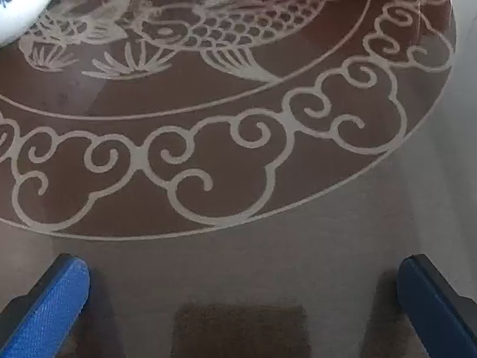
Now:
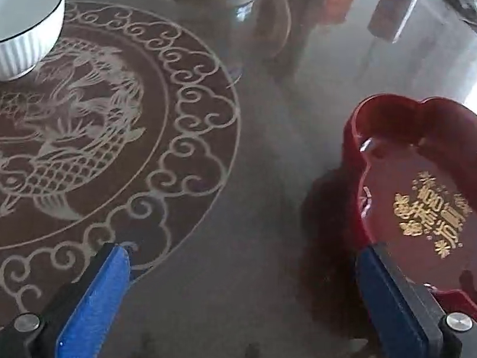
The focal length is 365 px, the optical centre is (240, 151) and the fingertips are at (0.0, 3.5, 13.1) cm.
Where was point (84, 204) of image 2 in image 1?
[279, 64]
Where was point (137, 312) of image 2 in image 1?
[376, 210]
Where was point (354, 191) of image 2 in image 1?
out of view
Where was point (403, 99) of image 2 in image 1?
out of view
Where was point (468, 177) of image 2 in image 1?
out of view
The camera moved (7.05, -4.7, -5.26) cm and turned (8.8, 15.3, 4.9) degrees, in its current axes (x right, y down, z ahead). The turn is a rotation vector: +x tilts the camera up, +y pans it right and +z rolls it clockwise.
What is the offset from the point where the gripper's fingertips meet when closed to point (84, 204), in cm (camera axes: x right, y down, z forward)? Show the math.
Same point in image 1: (279, 64)
Lens distortion: too large to triangulate
Depth ≈ 21.2 cm
Right of the camera ≈ -9.8 cm
Down from the camera ≈ 3.3 cm
Offset = (right, down, depth) - fingertips = (-9.8, 3.3, 21.2) - (0.0, 3.5, 13.1) = (-9.8, -0.2, 8.1) cm
Between the fingers? no
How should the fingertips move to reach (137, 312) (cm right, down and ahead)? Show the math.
Same point in image 1: (376, 210)
Lens distortion: too large to triangulate
Depth ≈ 17.8 cm
Right of the camera ≈ -5.6 cm
Down from the camera ≈ 8.7 cm
Offset = (right, down, depth) - fingertips = (-5.6, 8.7, 17.8) - (0.0, 3.5, 13.1) = (-5.6, 5.2, 4.7) cm
Between the fingers? no
